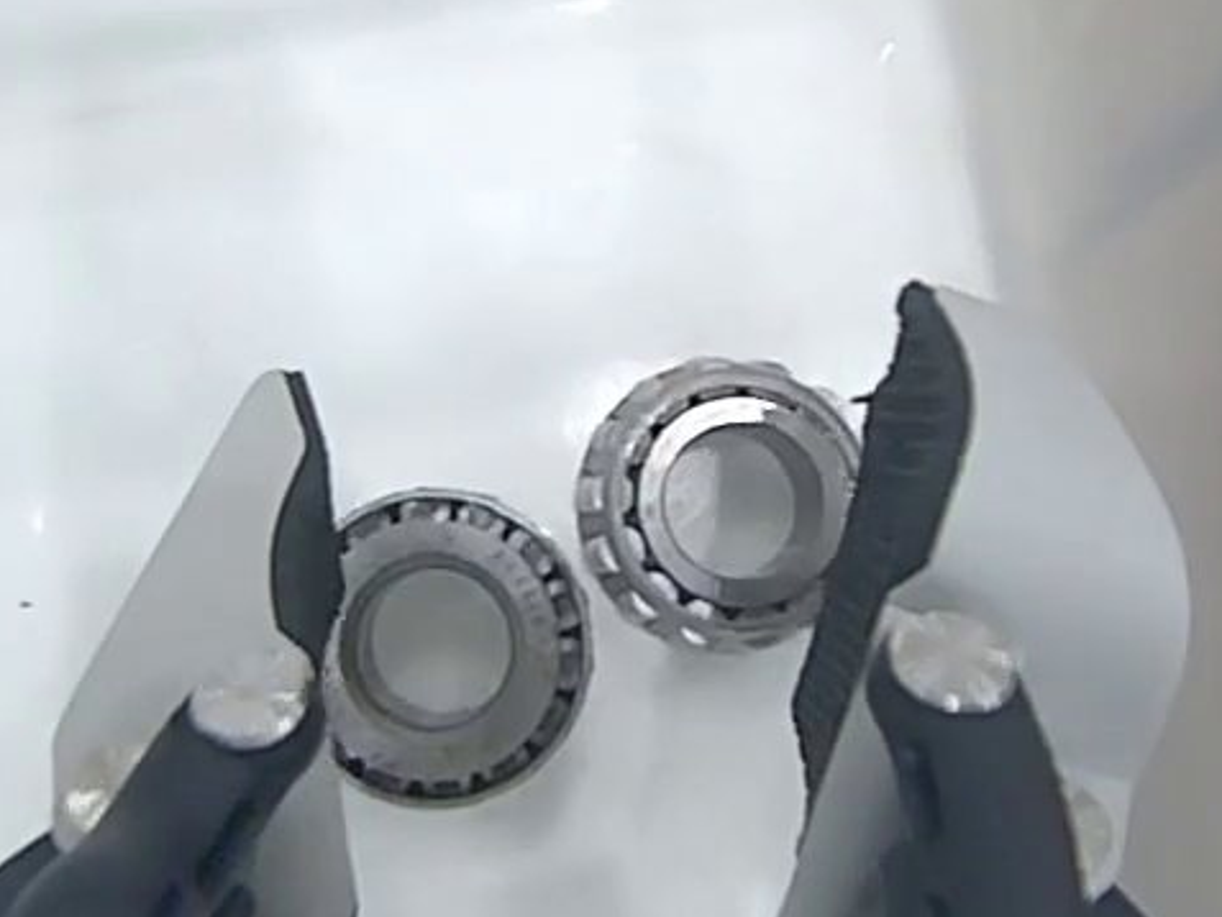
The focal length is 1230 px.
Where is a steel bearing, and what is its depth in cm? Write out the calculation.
Location: (723, 467)
Edges: (676, 642), (746, 361)
Size in the image = √((746 − 676)² + (642 − 361)²) = 290 px
Actual size ≈ 3.6 cm
Depth = focal length × actual size / size in the image = 1230 × 3.6 / 290 = 15.3 cm
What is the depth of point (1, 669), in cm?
16.4
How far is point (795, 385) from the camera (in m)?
0.15
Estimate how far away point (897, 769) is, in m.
0.08
